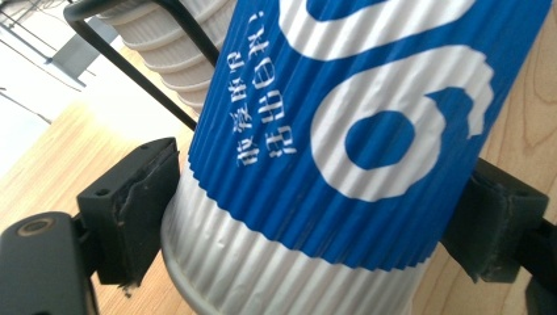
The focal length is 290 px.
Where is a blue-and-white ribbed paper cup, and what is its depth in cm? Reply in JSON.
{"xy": [360, 85], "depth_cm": 4.8}
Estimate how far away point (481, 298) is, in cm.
11.5
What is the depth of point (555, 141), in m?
0.133
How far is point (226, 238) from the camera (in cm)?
6.2
